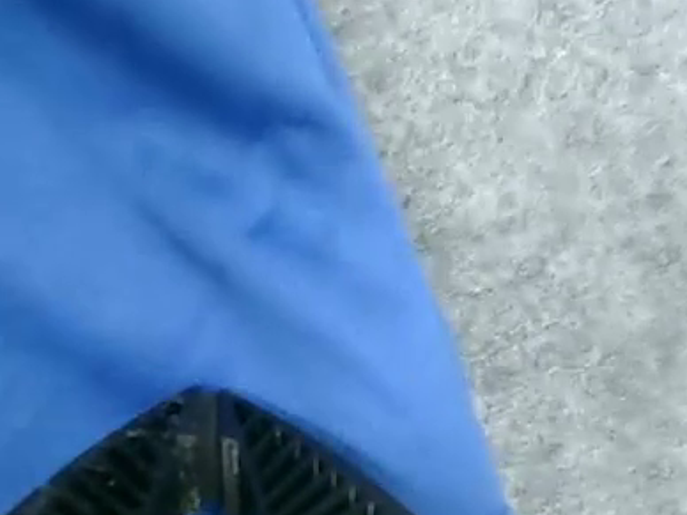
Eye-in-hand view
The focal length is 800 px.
**Question:** For this image, determine the depth of the blue fabric shirt at <29, 156>. Don't use digits.
**Answer:** One hundred fifteen millimetres

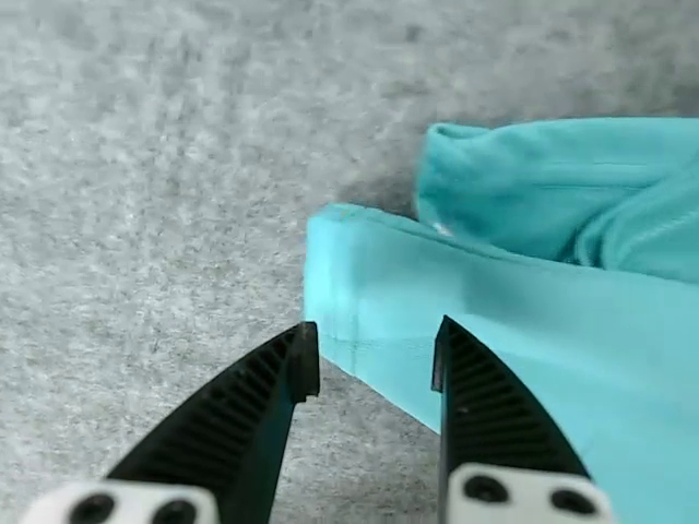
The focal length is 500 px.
**Question:** For this image, determine the depth of the teal shirt at <524, 317>. Don't use digits.
**Answer:** One hundred fifty millimetres

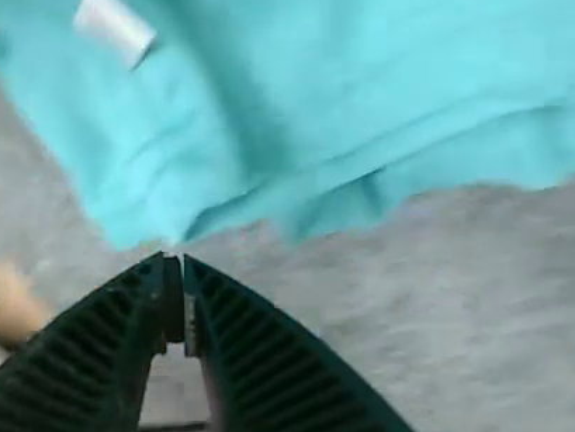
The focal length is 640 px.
**Question:** For this image, determine the depth of the tag at <114, 26>. Don't use digits.
**Answer:** One hundred forty-nine millimetres

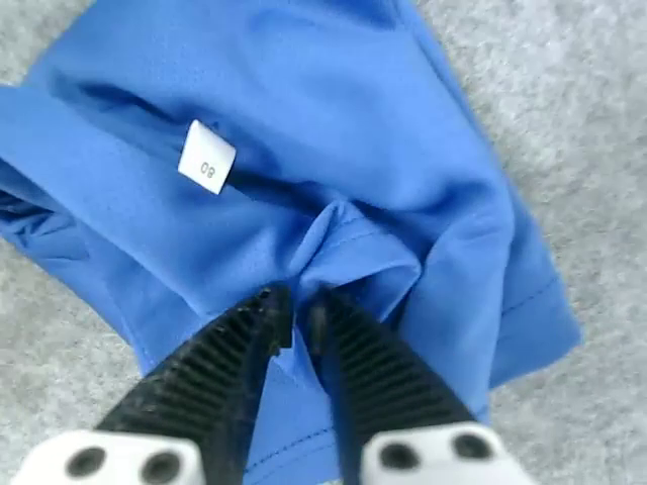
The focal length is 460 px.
**Question:** For this image, determine the depth of the surface at <277, 305>. Don't use digits.
**Answer:** One hundred twenty-two millimetres

